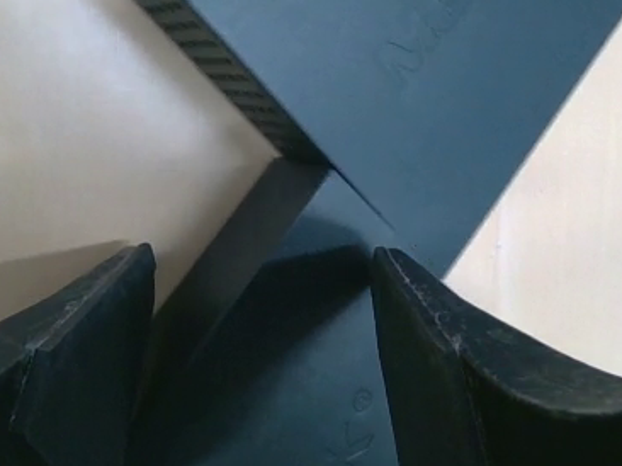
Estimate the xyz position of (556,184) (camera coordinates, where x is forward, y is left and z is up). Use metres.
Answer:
(0.224, -0.082, 0.016)

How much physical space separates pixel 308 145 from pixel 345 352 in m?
0.048

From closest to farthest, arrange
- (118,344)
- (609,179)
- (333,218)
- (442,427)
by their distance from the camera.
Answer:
(442,427) < (118,344) < (333,218) < (609,179)

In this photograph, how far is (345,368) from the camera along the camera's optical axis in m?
0.155

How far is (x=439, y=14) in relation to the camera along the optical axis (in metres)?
0.150

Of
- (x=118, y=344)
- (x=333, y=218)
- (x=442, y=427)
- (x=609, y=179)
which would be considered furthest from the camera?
(x=609, y=179)

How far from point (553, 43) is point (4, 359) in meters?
0.150

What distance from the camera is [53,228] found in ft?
0.451

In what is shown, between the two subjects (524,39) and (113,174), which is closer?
(113,174)

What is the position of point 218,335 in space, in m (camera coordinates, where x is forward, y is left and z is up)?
(0.137, 0.019, -0.021)

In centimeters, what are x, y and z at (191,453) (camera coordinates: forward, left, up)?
(13.8, 2.5, -4.5)

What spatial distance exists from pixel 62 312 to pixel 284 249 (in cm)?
5.2

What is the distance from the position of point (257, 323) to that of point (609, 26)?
0.417ft

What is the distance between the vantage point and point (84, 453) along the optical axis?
10.4cm

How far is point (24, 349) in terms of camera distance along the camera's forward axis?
8.7cm

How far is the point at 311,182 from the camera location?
14.6 centimetres

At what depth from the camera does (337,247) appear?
0.148 meters

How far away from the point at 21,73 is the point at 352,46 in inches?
2.67

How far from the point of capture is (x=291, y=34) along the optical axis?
0.132m

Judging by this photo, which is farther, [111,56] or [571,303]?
[571,303]

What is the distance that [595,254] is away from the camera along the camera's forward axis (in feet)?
0.803

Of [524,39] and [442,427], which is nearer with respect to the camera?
[442,427]

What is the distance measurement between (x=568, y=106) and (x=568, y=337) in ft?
0.276
